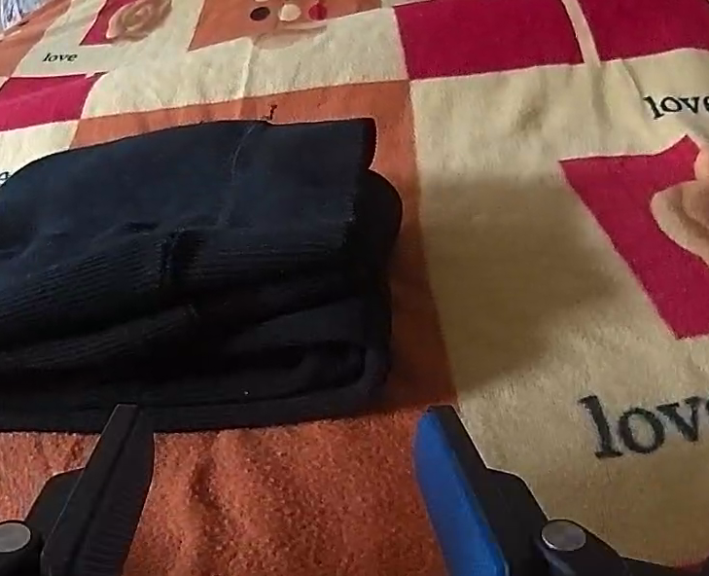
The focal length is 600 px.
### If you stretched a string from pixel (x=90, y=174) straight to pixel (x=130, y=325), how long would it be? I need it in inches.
4.7 inches.

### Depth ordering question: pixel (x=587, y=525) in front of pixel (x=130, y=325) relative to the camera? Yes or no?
Yes.

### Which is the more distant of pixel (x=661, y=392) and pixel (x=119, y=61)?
Pixel (x=119, y=61).

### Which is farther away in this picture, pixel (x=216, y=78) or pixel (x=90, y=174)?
Pixel (x=216, y=78).

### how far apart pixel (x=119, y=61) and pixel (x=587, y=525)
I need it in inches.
30.3 inches.

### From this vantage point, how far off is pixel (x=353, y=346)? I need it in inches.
6.9 inches.

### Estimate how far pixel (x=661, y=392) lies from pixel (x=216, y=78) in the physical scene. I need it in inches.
14.3 inches.

